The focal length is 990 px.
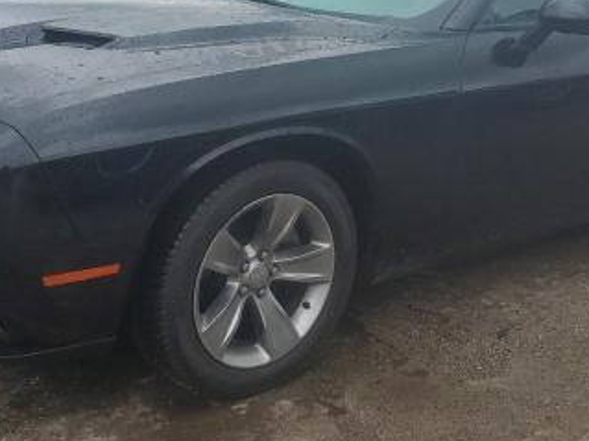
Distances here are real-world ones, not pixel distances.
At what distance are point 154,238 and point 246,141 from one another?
14.8 inches

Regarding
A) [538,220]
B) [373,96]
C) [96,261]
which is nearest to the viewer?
[96,261]

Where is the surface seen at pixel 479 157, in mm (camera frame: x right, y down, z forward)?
(647, -220, 3429)

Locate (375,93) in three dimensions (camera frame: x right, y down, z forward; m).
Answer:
(0.26, -0.40, 3.09)

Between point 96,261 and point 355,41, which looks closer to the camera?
point 96,261

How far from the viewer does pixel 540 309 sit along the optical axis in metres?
3.89

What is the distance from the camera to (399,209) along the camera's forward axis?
10.7 feet

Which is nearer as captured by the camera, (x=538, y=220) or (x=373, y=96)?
(x=373, y=96)

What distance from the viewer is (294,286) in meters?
3.18

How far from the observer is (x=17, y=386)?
3132 mm

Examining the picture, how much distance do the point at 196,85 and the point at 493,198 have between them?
1318mm

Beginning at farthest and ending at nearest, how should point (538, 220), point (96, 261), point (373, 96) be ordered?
1. point (538, 220)
2. point (373, 96)
3. point (96, 261)

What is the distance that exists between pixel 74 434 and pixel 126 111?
96 centimetres

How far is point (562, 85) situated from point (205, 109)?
1552 millimetres

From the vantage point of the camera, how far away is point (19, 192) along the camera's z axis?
247cm

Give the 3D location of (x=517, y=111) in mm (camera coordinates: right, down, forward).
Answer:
(801, -390, 3494)

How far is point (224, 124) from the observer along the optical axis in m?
2.73

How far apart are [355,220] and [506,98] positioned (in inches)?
28.7

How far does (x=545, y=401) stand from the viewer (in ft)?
10.5

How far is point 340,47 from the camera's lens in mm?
3161

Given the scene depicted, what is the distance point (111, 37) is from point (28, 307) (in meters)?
0.92

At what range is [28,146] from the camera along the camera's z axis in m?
2.47

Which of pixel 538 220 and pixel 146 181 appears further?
pixel 538 220
